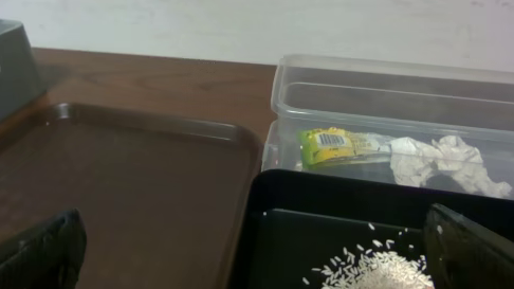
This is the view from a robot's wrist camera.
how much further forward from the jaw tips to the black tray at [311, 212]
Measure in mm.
around 179 millimeters
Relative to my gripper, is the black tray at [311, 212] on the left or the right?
right
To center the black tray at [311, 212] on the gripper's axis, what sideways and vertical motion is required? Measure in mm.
right 59 millimeters, down 146 millimeters
